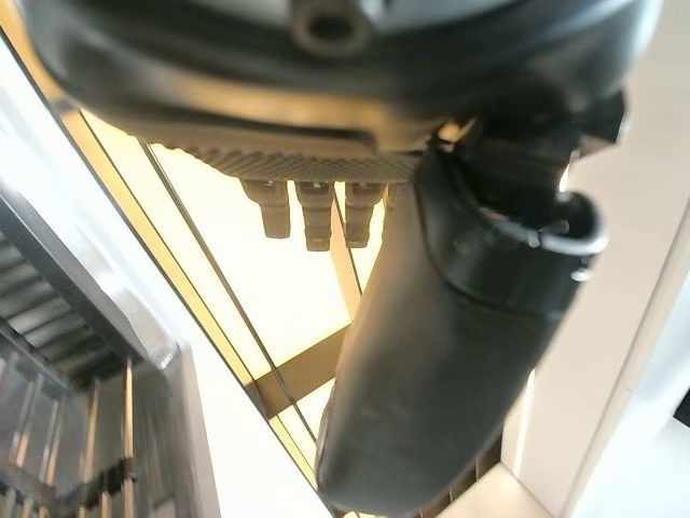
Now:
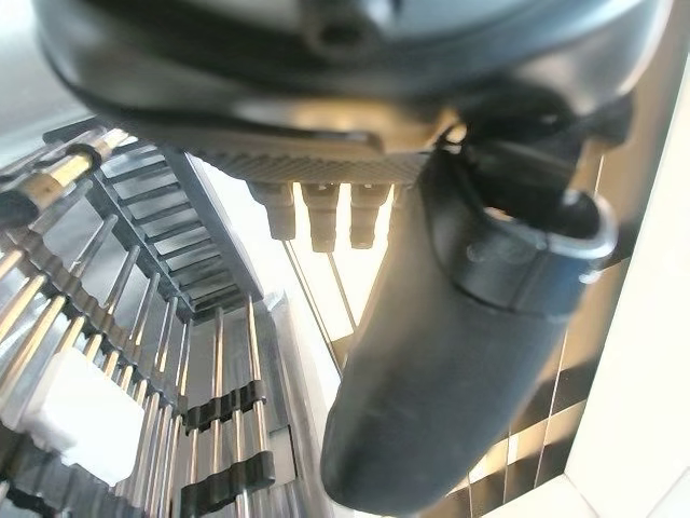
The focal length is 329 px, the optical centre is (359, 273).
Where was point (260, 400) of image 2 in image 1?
[128, 480]
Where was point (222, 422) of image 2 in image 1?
[88, 508]
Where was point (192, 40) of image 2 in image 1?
on the gripper
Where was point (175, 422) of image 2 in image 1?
[39, 514]
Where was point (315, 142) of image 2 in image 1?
on the gripper
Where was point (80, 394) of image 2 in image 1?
out of view
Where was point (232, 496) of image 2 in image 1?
out of view
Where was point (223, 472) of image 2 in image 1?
out of view
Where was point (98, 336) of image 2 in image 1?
out of view
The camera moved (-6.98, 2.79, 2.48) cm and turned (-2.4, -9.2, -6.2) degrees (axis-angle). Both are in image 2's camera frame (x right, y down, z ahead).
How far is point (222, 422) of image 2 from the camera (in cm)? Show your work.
In image 1: (88, 508)
Lens distortion: small
With the camera's turn undone = (88, 508) rotated by (2.4, 9.2, 6.2) degrees = (153, 440)
Disparity in x = 153 - 222 = -69 px
Pixels from centre = 153 - 359 = -206 px
Depth = (focal length × move right - pixels from centre × move ahead) / disparity = (329 × (-6.98) - (-206) × 2.48) / (-69) = (-2296.42 - (-510.88)) / (-69) = -1785.54 / (-69) = 25.9 cm
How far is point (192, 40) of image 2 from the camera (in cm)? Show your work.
In image 1: it moves with the camera, so can't triangulate
Depth by eye ≈ 4.5 cm
